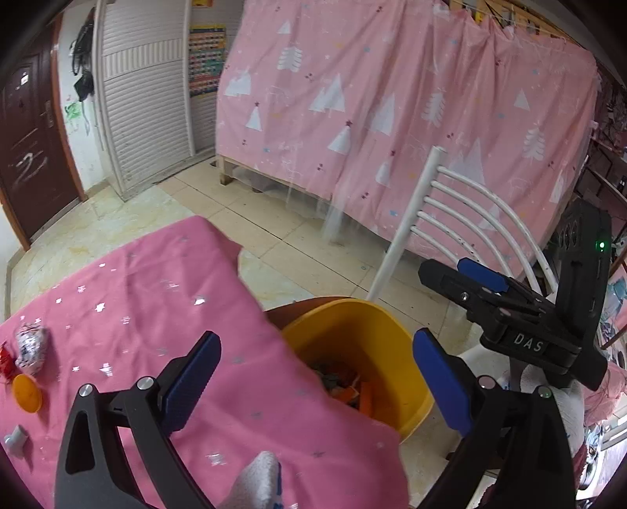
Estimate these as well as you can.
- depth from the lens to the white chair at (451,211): 38.5 cm
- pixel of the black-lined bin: black-lined bin not found
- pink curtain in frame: true
